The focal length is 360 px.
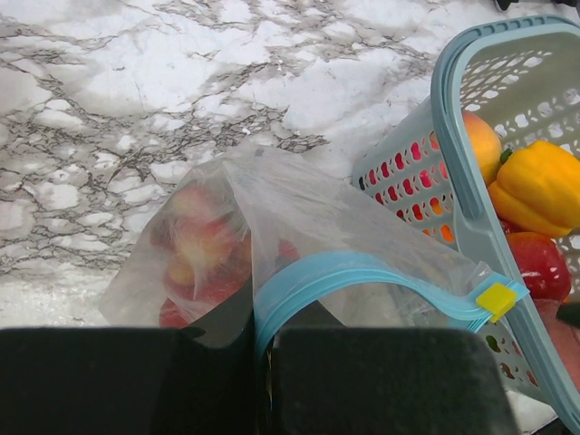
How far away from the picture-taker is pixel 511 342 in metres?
0.24

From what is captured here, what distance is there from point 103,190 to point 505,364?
0.35m

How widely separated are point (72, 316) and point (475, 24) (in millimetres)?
616

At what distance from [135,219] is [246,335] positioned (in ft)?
0.87

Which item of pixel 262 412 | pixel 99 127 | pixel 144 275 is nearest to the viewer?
pixel 262 412

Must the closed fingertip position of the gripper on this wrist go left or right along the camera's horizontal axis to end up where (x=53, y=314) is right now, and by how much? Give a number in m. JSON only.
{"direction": "left", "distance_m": 0.178}

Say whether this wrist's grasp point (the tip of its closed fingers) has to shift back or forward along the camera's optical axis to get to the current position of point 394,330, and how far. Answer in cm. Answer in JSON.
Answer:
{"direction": "back", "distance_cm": 11.6}

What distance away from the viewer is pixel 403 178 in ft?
0.95

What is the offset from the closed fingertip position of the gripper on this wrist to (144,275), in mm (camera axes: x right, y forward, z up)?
(-112, 134, -24)

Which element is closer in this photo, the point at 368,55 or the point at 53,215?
the point at 53,215

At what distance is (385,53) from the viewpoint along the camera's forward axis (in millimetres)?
441

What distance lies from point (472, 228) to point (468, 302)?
102 millimetres

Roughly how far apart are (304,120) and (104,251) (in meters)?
0.23

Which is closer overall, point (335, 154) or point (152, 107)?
point (152, 107)

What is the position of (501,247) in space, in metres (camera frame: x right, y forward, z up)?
(0.128, 0.216, -0.016)

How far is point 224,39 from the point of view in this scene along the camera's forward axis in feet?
1.21

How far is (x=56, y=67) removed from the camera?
307 mm

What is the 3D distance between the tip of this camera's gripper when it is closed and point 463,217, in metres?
0.14

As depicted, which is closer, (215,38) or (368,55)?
(215,38)

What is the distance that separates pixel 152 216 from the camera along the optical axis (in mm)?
310

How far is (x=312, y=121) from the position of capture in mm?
384

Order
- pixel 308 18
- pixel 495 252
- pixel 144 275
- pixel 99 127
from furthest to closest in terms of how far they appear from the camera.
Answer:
pixel 308 18 → pixel 99 127 → pixel 144 275 → pixel 495 252

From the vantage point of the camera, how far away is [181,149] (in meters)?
0.33

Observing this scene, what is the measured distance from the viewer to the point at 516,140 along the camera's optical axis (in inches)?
14.30

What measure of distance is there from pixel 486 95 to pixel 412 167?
148 mm

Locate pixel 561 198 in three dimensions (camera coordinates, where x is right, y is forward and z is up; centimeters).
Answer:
(22.4, 29.3, 2.0)

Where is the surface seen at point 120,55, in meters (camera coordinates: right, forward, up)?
(-0.161, 0.328, 0.155)
